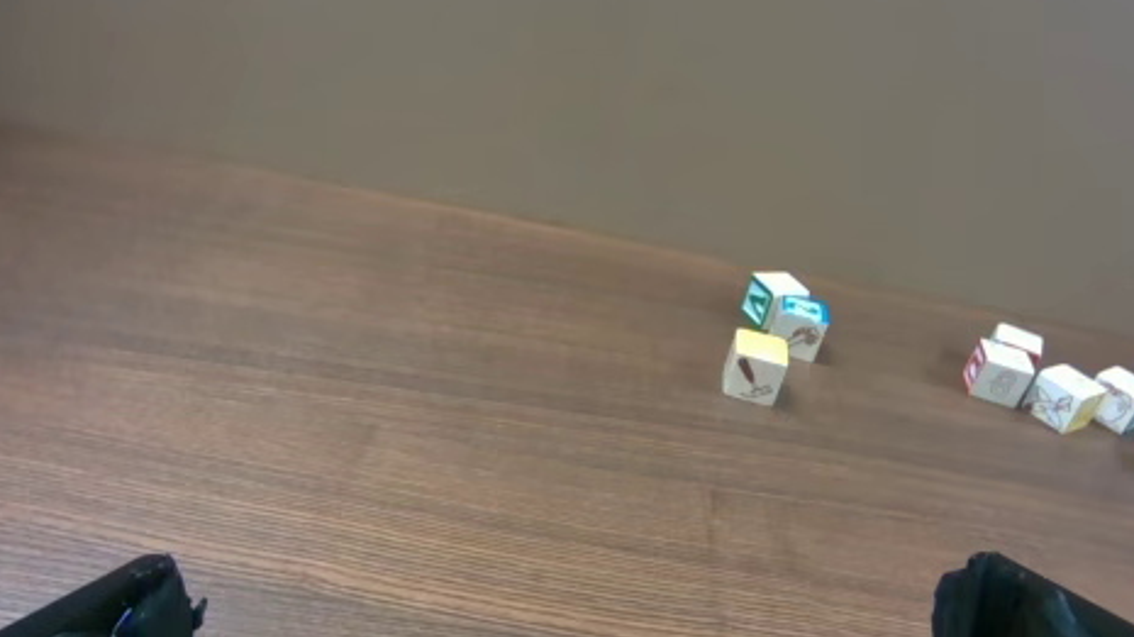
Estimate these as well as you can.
From where the picture was taken, the cream cube @ (757,355) is about 0.453 meters away.
The cream cube @ (757,355) is roughly 0.033 meters across.
